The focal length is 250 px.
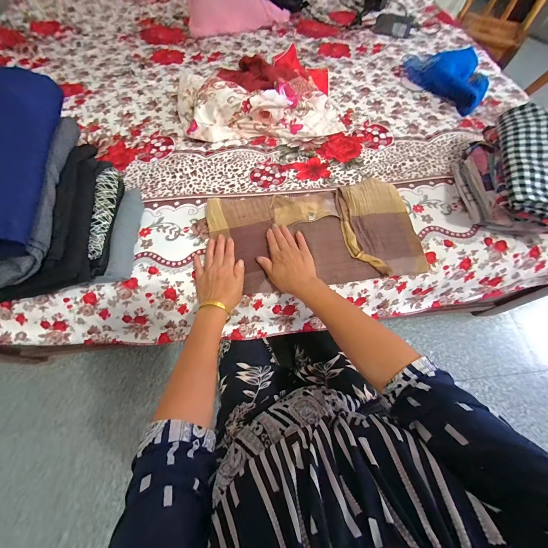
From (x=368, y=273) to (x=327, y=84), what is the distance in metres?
0.627

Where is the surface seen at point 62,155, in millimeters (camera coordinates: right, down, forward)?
(-344, -192, 402)

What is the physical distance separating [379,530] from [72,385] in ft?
3.329

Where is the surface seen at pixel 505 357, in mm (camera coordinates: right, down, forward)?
(802, 289, 856)

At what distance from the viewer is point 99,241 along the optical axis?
42.1 centimetres

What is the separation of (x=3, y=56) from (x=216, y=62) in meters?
0.670

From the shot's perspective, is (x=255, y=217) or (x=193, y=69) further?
(x=193, y=69)

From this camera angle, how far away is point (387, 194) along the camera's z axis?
1.734 feet

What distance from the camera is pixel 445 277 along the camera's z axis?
495 millimetres

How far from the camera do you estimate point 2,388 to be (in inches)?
32.64

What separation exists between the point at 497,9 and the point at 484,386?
172.7cm

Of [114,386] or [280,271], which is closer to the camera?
[280,271]

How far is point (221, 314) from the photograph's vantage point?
421 mm

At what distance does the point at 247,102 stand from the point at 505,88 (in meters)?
0.752

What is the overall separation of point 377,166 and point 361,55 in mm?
517

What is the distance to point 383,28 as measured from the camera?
87.0cm

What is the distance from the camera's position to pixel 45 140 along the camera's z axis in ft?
1.232

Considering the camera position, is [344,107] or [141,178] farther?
[344,107]

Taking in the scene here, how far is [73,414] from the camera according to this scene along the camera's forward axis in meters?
0.795

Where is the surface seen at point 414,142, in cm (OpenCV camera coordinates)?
(36.1, -33.8, 63.5)

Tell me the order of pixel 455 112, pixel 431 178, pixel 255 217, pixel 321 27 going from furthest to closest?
pixel 321 27 → pixel 455 112 → pixel 431 178 → pixel 255 217

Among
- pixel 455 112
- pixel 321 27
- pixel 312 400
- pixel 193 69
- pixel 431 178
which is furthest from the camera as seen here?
pixel 321 27

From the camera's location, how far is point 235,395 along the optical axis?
468mm
